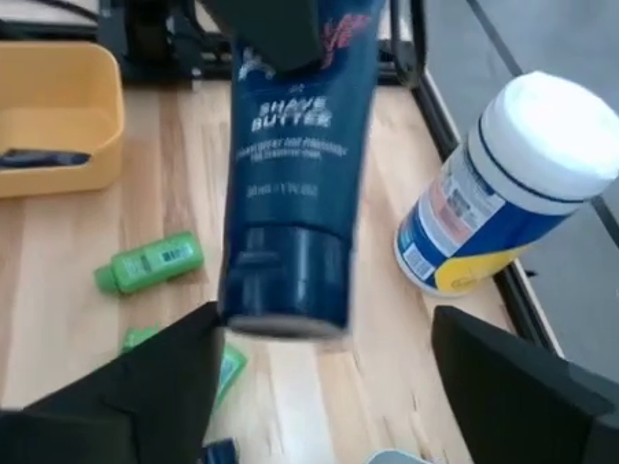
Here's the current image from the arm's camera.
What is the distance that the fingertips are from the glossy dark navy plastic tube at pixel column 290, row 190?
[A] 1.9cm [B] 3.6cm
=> [B] 3.6cm
